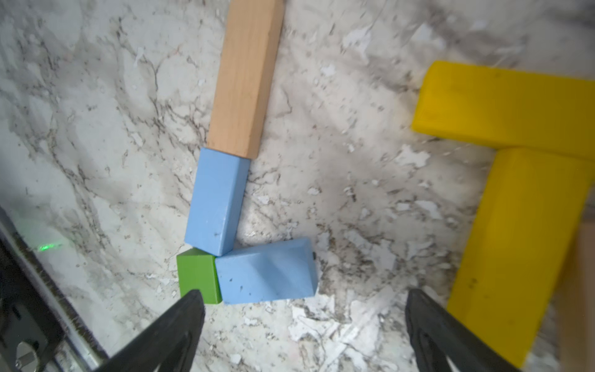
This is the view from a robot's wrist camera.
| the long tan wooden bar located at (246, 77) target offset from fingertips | 0.03 m to the left, 0.09 m up, 0.07 m forward |
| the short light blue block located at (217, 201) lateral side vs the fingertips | left |
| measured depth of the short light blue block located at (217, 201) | 0.13 m |
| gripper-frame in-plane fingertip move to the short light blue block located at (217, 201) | 0.05 m to the left, 0.02 m up |
